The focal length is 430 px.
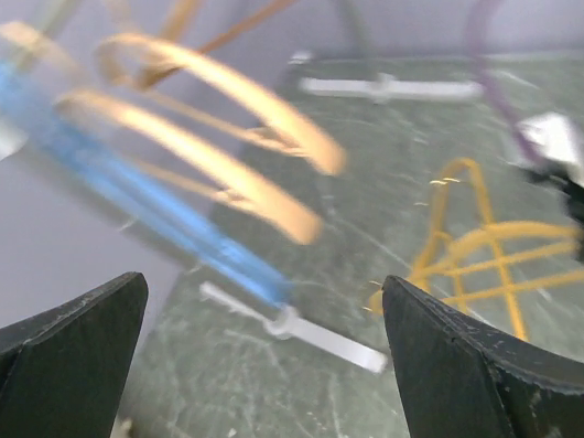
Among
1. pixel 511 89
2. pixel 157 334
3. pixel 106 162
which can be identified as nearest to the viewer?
pixel 106 162

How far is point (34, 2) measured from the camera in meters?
0.583

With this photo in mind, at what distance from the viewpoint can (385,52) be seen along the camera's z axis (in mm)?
982

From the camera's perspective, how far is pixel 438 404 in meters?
0.104

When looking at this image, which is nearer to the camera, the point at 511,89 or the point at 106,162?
the point at 106,162

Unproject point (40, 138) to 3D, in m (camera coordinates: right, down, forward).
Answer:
(-0.207, -0.066, 0.349)

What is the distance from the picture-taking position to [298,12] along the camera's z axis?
3.246ft

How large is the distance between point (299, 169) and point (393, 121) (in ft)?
0.672

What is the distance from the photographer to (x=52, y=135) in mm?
355

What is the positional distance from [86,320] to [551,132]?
0.363 m

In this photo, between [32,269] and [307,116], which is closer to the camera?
[32,269]

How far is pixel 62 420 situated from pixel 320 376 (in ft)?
1.977

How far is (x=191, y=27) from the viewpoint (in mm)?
824

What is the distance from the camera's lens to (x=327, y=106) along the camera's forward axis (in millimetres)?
934

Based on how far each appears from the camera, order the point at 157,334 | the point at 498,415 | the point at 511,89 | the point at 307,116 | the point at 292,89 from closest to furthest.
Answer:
the point at 498,415, the point at 511,89, the point at 157,334, the point at 307,116, the point at 292,89

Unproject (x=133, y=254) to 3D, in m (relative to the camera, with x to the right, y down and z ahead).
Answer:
(-0.294, 0.065, 0.791)

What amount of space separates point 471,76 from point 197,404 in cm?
76.7

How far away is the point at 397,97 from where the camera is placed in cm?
86.0

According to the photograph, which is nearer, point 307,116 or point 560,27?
point 560,27

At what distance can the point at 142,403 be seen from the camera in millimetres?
766

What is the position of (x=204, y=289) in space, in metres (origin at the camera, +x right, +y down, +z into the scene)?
(-0.165, 0.133, 0.808)

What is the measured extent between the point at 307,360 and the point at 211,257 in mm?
380

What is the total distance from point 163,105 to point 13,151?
49.3 centimetres
